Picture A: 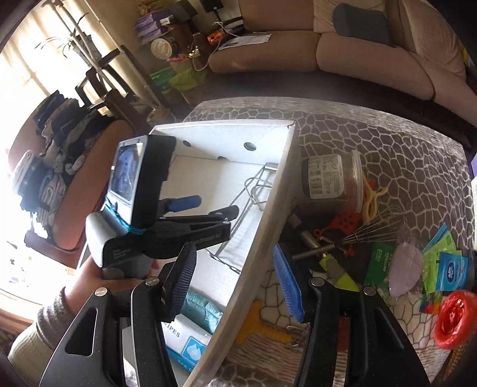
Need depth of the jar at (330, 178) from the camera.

Somewhere near 19.7 cm.

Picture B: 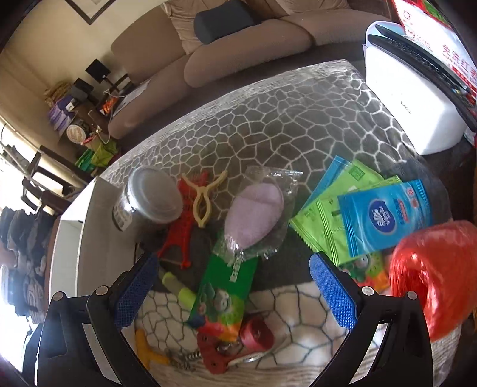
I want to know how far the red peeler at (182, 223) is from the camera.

25.1 cm.

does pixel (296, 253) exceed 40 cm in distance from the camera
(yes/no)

no

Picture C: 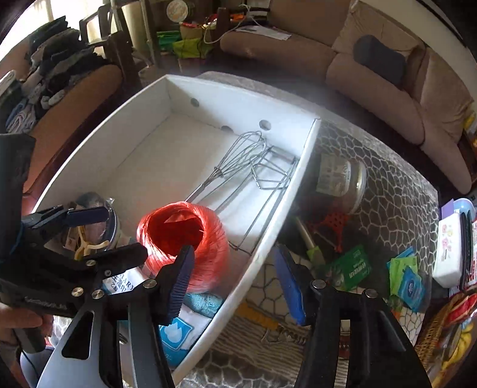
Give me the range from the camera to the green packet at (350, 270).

The camera is 23.1 cm from the green packet at (350, 270).

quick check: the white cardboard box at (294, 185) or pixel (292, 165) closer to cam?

the white cardboard box at (294, 185)

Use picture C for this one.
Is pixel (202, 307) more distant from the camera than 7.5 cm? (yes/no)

yes

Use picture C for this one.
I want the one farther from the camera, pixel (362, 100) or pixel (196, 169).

Pixel (362, 100).

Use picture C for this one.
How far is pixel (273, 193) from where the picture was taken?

The camera is 28.4 cm from pixel (273, 193).

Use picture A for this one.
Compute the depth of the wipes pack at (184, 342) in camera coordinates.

18.6 cm.

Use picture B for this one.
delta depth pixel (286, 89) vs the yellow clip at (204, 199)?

Just about 4.8 cm.

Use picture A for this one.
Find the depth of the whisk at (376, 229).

Looks like 21.8 cm.

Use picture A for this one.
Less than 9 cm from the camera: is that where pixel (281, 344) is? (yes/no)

no

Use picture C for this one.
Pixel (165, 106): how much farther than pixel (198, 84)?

By about 6.8 cm.

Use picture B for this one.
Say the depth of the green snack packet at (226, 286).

I'd say 17.1 cm.

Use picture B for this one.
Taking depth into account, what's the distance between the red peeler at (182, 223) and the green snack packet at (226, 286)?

Just about 11.6 cm.

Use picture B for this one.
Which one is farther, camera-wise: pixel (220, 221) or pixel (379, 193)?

Pixel (220, 221) is deeper.

